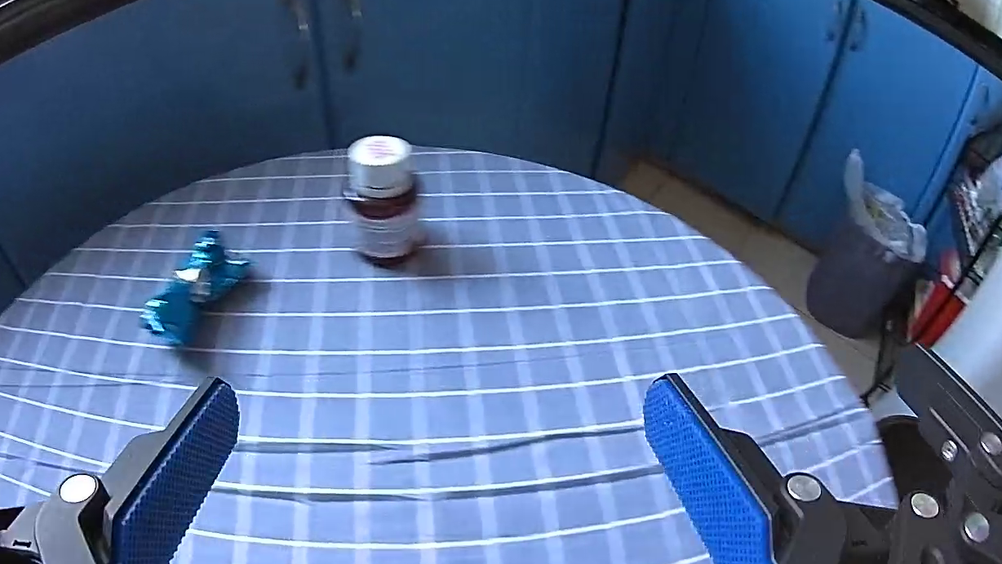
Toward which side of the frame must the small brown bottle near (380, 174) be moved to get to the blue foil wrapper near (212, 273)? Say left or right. left
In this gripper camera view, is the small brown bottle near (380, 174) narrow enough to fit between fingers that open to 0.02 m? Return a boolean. false
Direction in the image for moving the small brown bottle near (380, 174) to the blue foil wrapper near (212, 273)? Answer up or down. down
